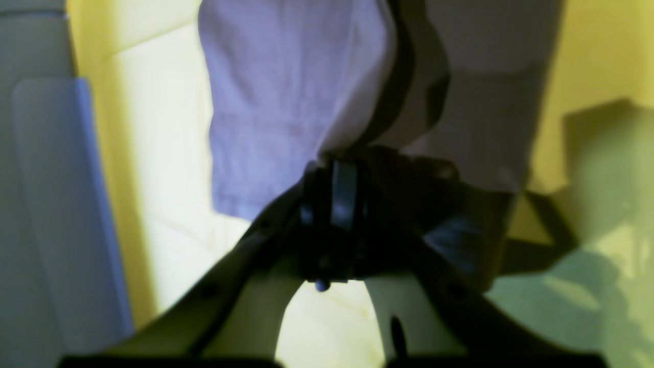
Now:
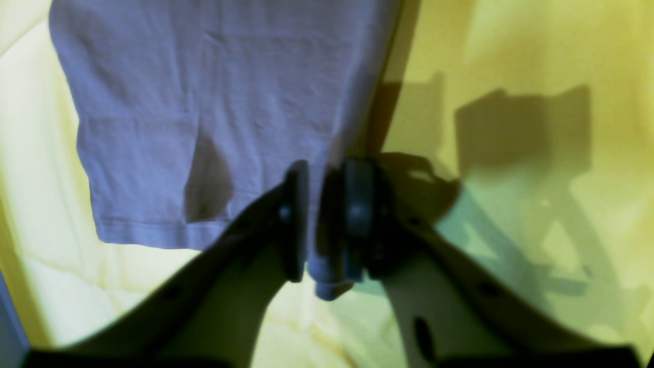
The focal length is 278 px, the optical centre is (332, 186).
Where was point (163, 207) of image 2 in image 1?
[264, 193]
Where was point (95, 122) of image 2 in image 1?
[224, 117]
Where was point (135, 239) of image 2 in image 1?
[238, 214]
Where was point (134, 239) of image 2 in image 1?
[237, 214]
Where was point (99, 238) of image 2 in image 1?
[212, 210]
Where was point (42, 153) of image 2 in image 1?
[180, 137]
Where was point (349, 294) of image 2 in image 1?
hidden
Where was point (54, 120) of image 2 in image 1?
[192, 113]
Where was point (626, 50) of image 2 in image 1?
out of view
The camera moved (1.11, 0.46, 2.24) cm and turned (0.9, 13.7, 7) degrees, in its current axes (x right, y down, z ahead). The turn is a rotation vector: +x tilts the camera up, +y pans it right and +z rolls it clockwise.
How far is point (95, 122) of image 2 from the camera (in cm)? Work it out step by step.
Match in image 1: (224, 117)
Lens distortion: small
With the camera's turn undone = (224, 117) rotated by (-0.9, -13.7, -7) degrees = (130, 132)
Parallax in x = 130 - 95 = 35 px
Pixels from centre = 130 - 332 = -202 px
Depth = (focal length × move right - pixels from centre × move ahead) / parallax = (278 × 1.11 - (-202) × 2.24) / 35 = (308.58 - (-452.48)) / 35 = 761.06 / 35 = 21.7 cm
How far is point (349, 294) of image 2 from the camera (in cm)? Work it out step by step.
Match in image 1: hidden, so can't triangulate
Estimated depth ≈ 16.8 cm
